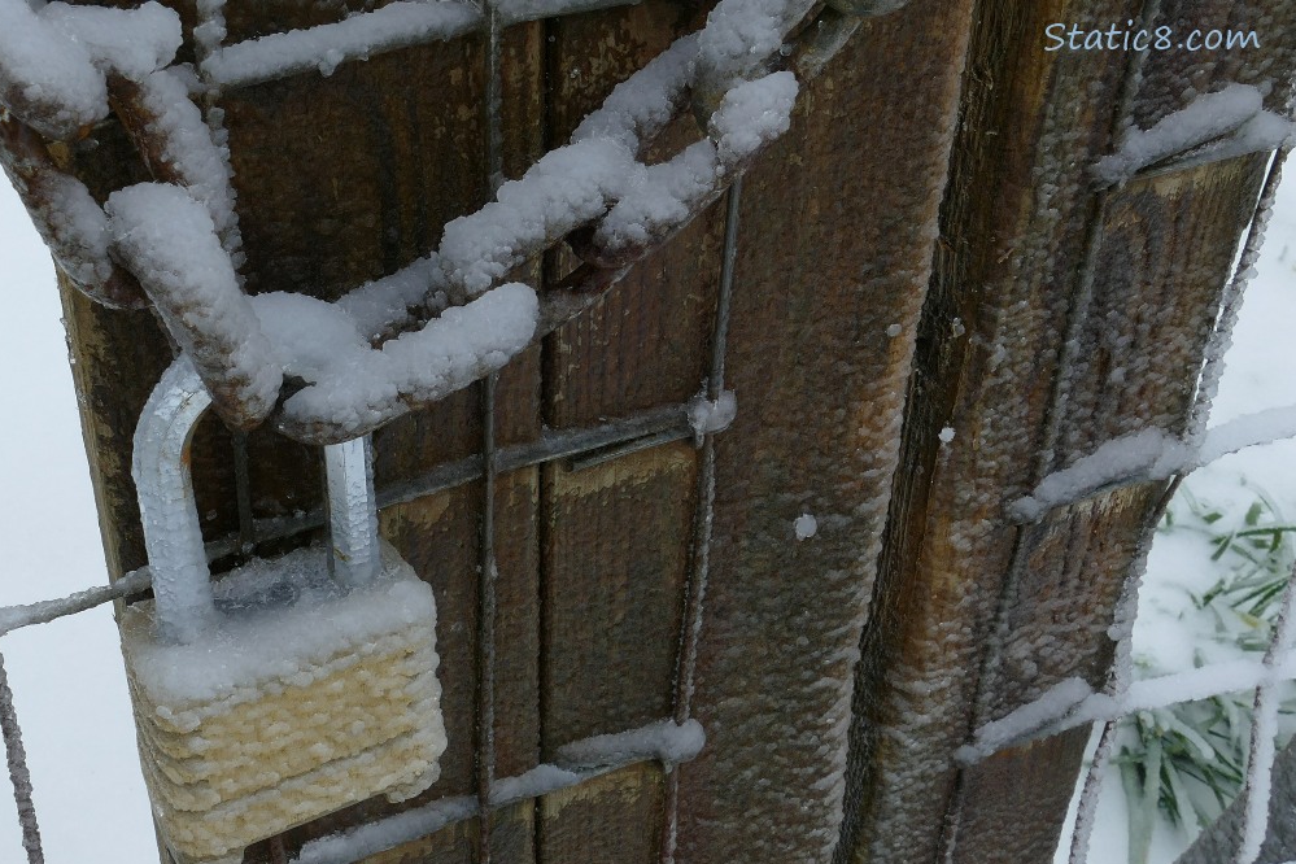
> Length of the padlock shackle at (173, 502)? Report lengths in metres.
It measures roughly 0.038 metres.
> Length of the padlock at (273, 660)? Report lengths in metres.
It measures roughly 0.069 metres.
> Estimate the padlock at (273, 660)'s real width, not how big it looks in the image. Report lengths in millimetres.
Looks like 44 millimetres.
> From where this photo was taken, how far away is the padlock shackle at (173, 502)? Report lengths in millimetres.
Close to 288 millimetres.
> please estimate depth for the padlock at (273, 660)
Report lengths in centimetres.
That's 29.5 centimetres.
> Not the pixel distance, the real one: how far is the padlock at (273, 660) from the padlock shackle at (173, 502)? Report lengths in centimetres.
Best guess: 2.7 centimetres.
